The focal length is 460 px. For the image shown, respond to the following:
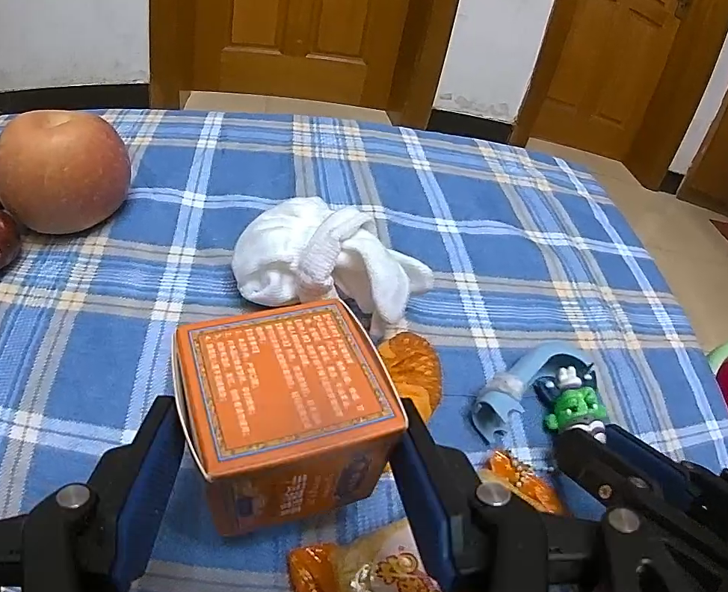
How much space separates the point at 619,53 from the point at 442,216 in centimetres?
203.8

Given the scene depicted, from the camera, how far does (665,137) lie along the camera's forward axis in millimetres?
1797

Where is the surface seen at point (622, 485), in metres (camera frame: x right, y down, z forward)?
(0.092, 0.064, 0.132)

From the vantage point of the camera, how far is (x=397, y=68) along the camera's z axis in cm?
160.8

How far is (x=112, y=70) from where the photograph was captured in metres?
1.236

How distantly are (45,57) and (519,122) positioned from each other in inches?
69.08

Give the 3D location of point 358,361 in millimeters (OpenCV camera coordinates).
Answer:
(-1, 16, 112)

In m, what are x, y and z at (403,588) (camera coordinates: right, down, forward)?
(0.015, 0.085, 0.115)

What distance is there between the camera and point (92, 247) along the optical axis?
205mm

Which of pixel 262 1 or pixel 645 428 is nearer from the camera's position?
pixel 645 428

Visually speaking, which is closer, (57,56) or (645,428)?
(645,428)

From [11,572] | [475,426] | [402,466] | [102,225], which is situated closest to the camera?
[11,572]

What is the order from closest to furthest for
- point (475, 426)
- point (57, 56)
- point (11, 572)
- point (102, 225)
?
point (11, 572) → point (475, 426) → point (102, 225) → point (57, 56)

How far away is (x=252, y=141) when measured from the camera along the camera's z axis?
302 mm

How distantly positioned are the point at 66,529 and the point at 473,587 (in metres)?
0.070

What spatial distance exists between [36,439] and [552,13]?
5.813 ft

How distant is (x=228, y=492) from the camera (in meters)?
0.093

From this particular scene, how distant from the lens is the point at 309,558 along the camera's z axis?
0.415ft

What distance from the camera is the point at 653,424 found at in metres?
0.206

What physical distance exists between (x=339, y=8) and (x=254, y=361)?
66.08 inches

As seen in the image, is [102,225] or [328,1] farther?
[328,1]

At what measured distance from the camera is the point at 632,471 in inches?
5.35

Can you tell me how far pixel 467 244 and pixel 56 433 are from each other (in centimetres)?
23.4
